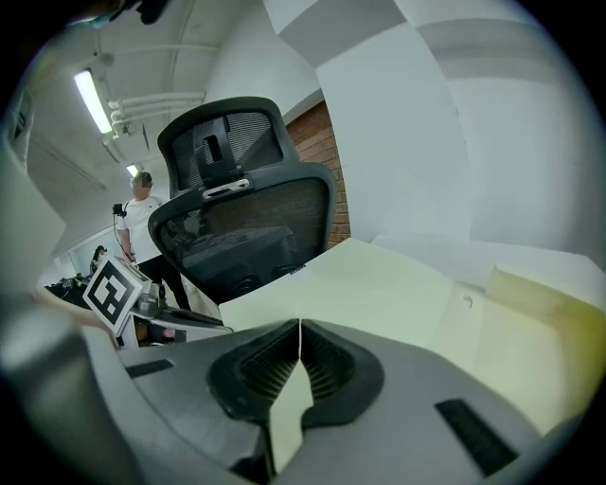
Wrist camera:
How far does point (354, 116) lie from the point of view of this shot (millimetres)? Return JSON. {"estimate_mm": 361}
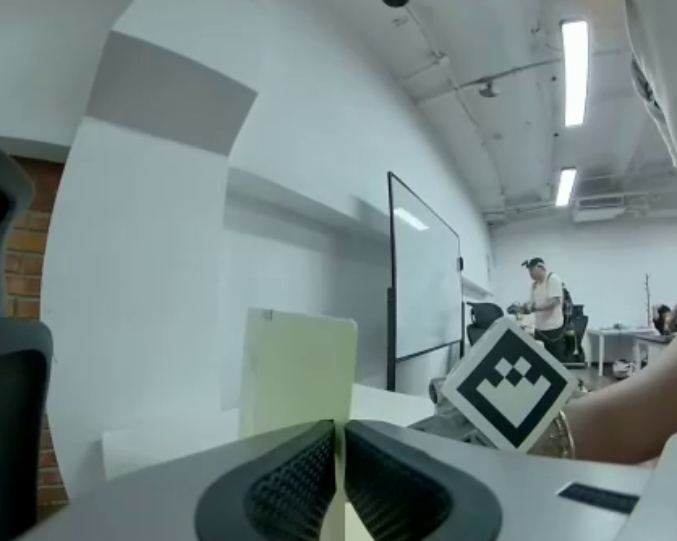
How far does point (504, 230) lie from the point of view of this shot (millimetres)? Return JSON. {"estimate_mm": 4351}
